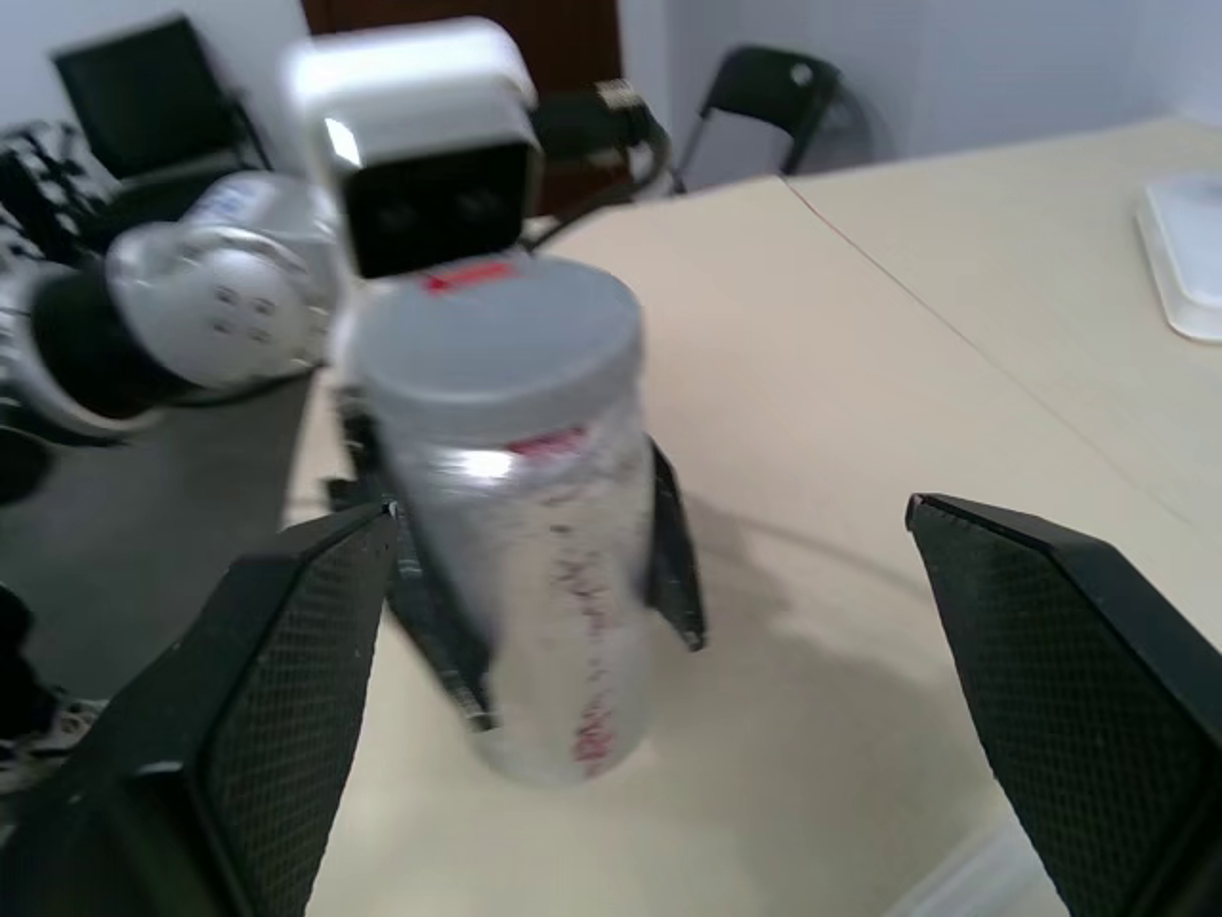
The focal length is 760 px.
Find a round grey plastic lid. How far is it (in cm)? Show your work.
Pixel: (506, 352)
Edges: (356, 368), (640, 334)
Span in pixels = sqrt((640 - 356)^2 + (368 - 334)^2) = 286 px
True span ≈ 4.7 cm
Distance = focal length * true span / span in pixels = 760 * 4.7 / 286 = 12.5 cm
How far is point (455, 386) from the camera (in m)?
0.11
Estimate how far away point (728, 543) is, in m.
0.32
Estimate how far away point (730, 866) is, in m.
0.22
